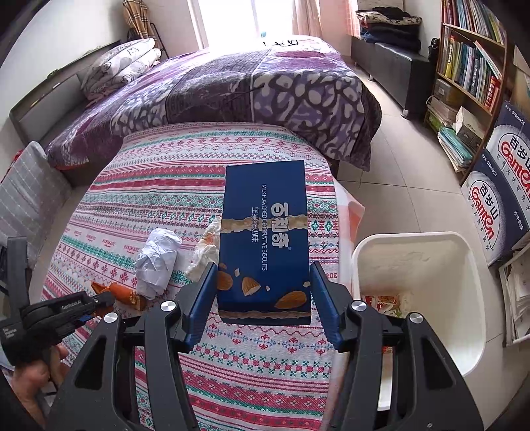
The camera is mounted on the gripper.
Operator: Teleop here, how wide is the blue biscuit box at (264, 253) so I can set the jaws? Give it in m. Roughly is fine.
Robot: The breadth of the blue biscuit box at (264, 253) is about 0.05 m.
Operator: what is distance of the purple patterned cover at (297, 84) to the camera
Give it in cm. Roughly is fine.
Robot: The estimated depth of the purple patterned cover at (297, 84) from the camera is 41 cm.
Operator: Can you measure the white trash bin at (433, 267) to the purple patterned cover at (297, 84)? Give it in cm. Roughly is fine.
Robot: The distance of the white trash bin at (433, 267) from the purple patterned cover at (297, 84) is about 49 cm.
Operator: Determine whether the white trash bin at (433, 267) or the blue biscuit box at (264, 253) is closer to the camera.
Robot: Measured from the camera, the closer of the white trash bin at (433, 267) and the blue biscuit box at (264, 253) is the blue biscuit box.
